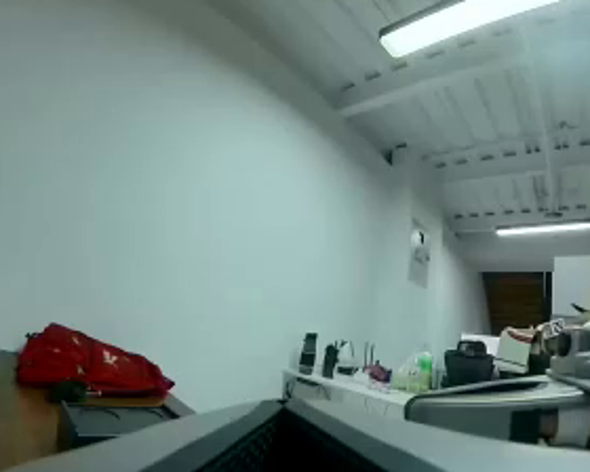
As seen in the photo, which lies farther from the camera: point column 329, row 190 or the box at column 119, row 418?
Point column 329, row 190 is deeper.
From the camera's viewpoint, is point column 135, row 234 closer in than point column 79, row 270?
Nope
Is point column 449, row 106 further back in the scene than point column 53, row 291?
Yep
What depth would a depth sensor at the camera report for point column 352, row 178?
I'd estimate 2.61 m.
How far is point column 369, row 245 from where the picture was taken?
Point column 369, row 245 sits about 2.73 m away.
